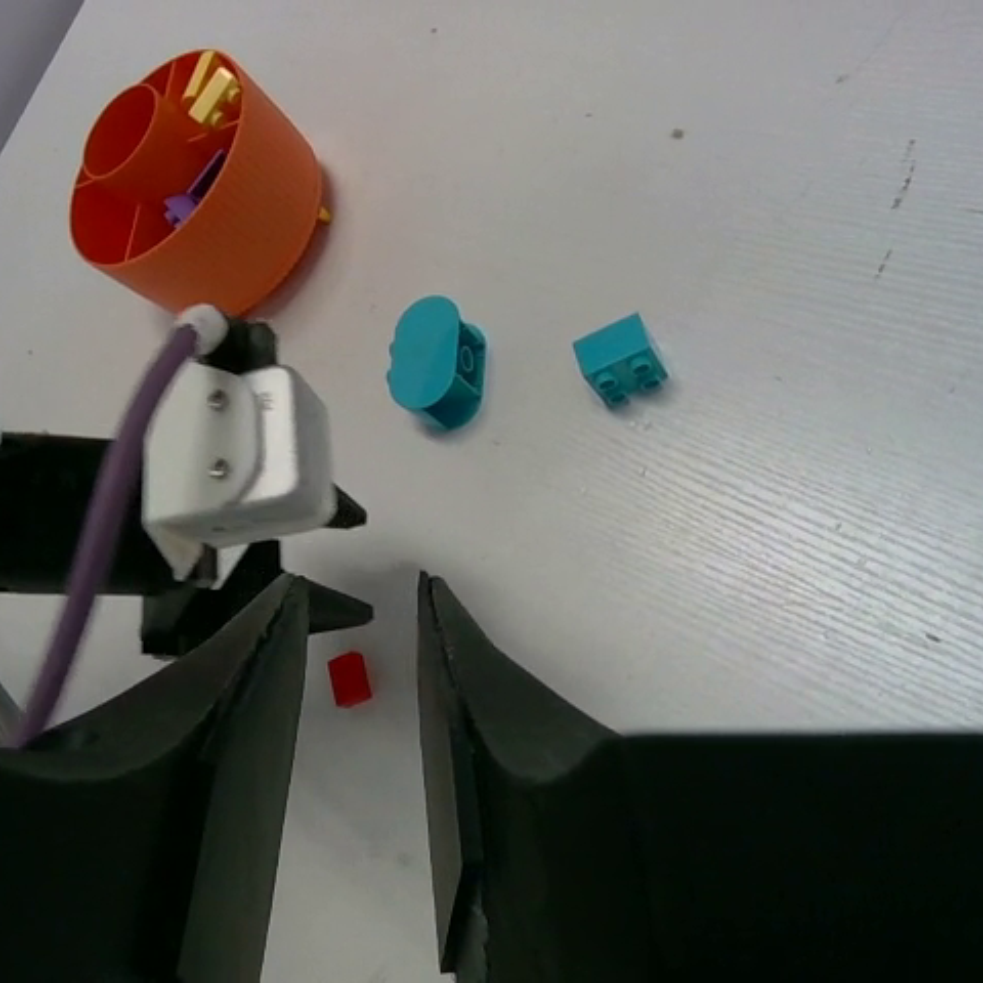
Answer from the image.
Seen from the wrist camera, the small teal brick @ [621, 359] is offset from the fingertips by 10.3 cm to the right.
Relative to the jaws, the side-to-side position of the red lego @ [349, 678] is 1.8 cm to the left.
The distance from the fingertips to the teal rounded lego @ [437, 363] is 26.7 cm.
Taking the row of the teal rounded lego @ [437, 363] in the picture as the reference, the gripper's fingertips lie below it.
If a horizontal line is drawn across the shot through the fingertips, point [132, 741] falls below it.
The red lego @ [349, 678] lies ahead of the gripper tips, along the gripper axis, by 10.5 cm.
